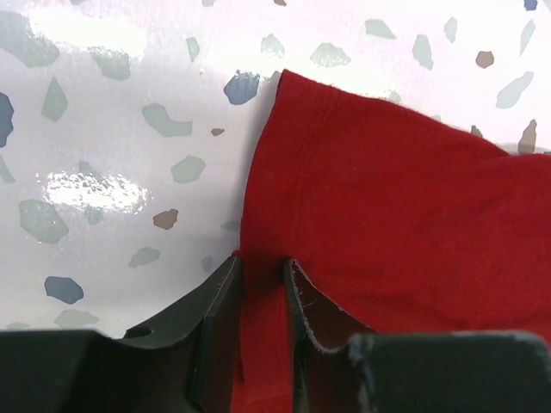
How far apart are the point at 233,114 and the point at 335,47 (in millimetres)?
51

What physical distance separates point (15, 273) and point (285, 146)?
12.2 cm

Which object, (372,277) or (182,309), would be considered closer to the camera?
(182,309)

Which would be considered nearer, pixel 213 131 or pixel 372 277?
pixel 213 131

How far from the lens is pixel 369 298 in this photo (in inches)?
6.49

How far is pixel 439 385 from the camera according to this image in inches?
1.20

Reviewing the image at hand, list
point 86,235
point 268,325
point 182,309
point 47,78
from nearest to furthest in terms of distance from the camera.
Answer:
point 182,309 < point 47,78 < point 86,235 < point 268,325

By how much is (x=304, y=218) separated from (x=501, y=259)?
0.108m

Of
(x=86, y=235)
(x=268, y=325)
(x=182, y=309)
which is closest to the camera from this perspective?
(x=182, y=309)

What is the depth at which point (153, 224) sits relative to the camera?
0.143 m

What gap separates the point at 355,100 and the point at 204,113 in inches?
2.49

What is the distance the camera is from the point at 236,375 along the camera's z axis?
0.525 feet

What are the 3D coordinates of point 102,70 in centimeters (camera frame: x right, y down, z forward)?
(-6.5, -5.0, 12.1)

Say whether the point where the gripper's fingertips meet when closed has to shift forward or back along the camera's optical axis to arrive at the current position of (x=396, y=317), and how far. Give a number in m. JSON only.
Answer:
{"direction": "forward", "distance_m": 0.021}

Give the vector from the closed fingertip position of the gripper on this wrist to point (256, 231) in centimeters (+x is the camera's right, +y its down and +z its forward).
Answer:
(-0.2, -1.5, 0.0)

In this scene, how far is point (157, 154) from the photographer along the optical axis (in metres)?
0.135

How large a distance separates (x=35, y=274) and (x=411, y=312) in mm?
173

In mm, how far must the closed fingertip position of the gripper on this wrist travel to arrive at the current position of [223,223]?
25

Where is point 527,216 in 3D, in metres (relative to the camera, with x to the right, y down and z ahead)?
(0.127, 0.004, 0.171)

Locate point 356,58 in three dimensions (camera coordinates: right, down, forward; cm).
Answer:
(3.2, -6.4, 14.3)

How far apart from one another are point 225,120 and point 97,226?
0.225 ft

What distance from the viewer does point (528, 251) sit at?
17.4cm

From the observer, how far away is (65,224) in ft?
0.440

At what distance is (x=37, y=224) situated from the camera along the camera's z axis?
131 mm

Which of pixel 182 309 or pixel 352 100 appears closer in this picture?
pixel 182 309

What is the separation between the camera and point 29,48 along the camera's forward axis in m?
0.113

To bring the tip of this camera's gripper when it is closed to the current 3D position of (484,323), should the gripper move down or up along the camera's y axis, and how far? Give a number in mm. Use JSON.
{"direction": "down", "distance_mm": 36}
